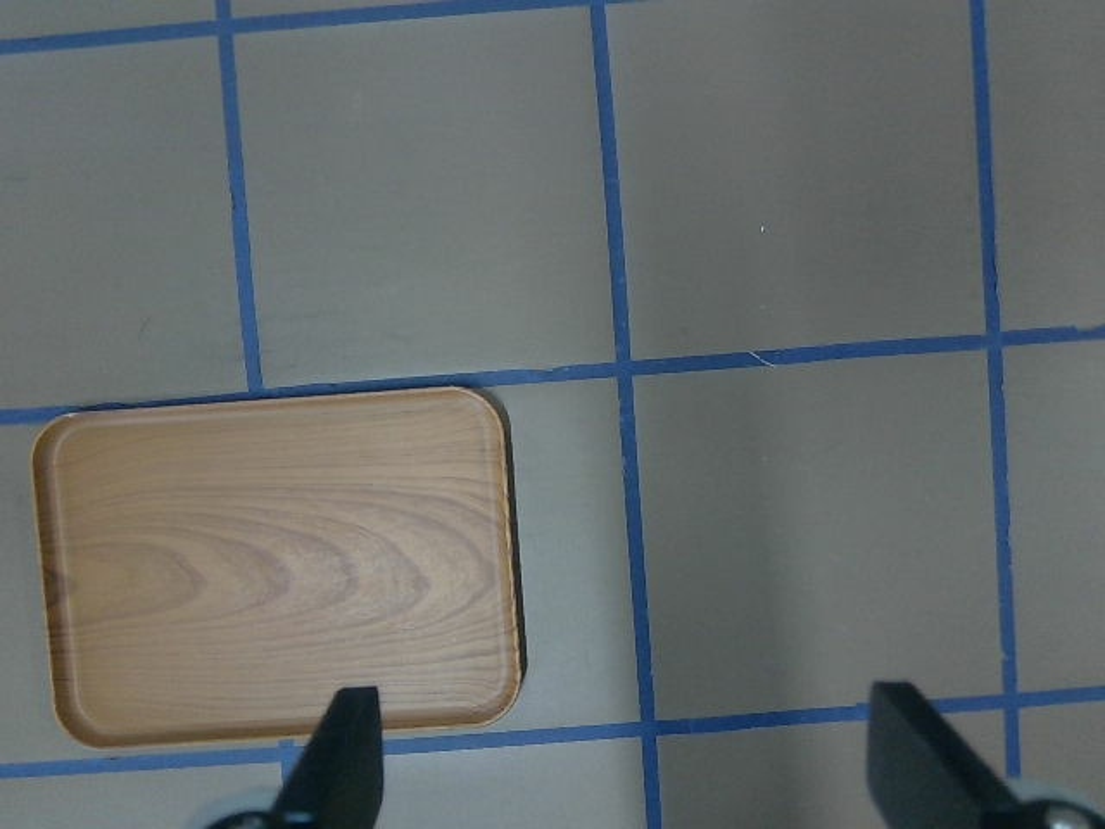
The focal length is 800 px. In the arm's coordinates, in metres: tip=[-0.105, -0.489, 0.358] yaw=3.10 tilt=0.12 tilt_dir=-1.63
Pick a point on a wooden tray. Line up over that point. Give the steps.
Wooden tray: pixel (277, 560)
Going straight down, the gripper lands at: (580, 509)
Gap right in the image ≈ -0.202 m
Gap up in the image ≈ -0.030 m
Image right, in the arm's axes = (cos(yaw), sin(yaw)) = (cos(3.10), sin(3.10)) = (-0.999, 0.042)
Image up, in the arm's axes = (-sin(yaw), cos(yaw)) = (-0.042, -0.999)
Move = gap right * image right + gap up * image up = -0.202 * (-0.999, 0.042) + (-0.030) * (-0.042, -0.999) = (0.203, 0.021) m
Goal = tip + move = (-0.105, -0.489) + (0.203, 0.021) = (0.098, -0.468) m
Length of the move = sqrt(0.203^2 + 0.021^2) = 0.204 m
Lined up before the move (within 0.02 m)? 0.204 >= 0.02, so no
